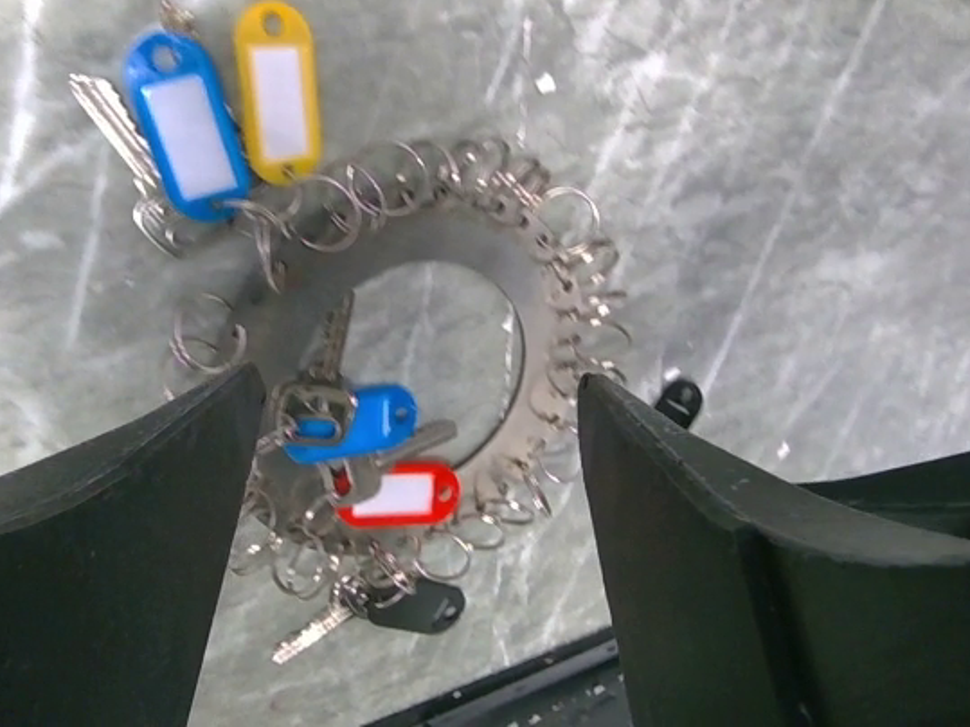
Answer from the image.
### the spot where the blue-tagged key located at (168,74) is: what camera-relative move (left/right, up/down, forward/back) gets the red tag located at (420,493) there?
6.1 cm left, 12.8 cm up, 7.8 cm back

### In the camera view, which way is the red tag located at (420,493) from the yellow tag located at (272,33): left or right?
Right

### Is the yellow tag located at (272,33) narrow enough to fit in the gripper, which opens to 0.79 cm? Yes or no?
No

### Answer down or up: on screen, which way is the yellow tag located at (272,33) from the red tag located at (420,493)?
Up

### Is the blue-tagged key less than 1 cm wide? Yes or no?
No

